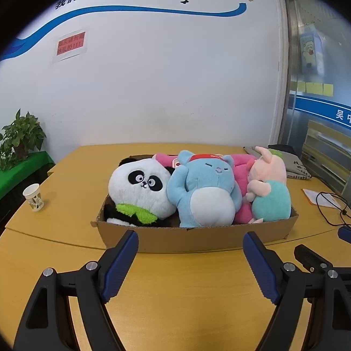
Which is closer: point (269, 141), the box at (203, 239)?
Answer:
the box at (203, 239)
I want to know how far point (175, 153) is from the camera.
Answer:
84.3 cm
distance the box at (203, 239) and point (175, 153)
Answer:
60.1 cm
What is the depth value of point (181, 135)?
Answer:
98.7 cm
